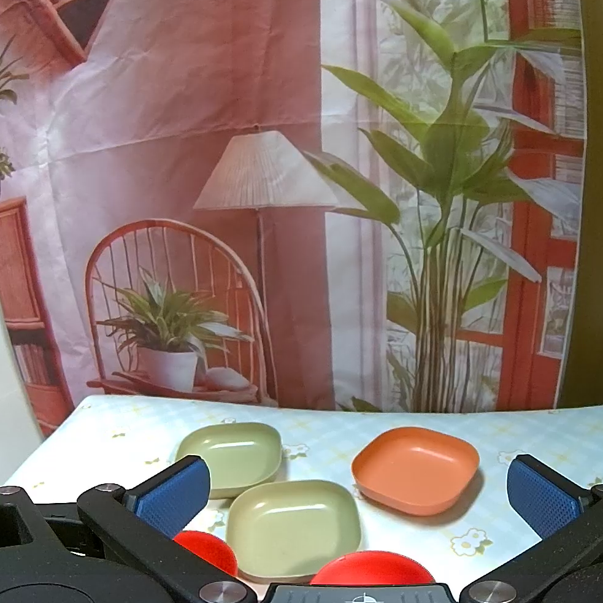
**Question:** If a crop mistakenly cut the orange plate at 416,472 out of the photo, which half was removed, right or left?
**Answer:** right

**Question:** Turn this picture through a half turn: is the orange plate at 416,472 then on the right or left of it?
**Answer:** left

